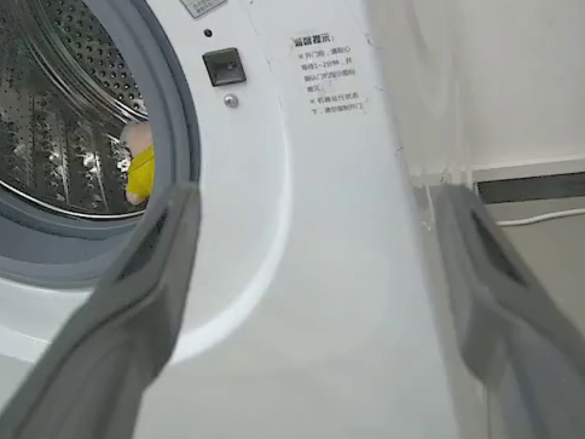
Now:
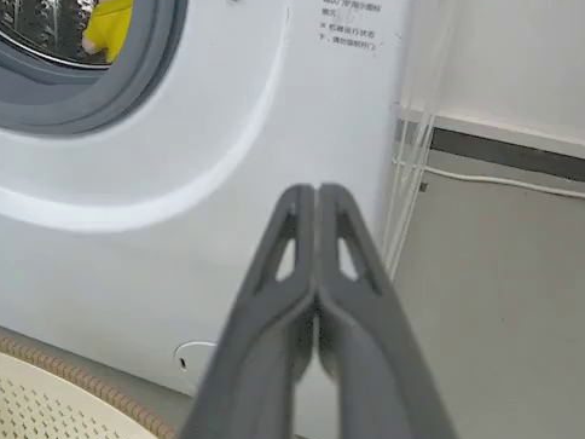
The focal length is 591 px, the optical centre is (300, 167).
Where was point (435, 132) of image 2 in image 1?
[479, 186]
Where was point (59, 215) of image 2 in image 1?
hidden
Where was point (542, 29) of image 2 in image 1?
[543, 59]
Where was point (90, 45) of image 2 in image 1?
[133, 197]
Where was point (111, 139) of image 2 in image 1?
hidden
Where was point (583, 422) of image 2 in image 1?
out of view
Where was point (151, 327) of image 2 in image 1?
out of view
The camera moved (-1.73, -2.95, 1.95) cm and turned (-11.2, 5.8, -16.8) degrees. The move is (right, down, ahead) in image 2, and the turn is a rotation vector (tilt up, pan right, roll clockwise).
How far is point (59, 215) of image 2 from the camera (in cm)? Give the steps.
In image 1: hidden, so can't triangulate
Depth ≈ 49.6 cm
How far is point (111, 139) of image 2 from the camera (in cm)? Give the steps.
In image 1: hidden, so can't triangulate
Depth ≈ 43.8 cm
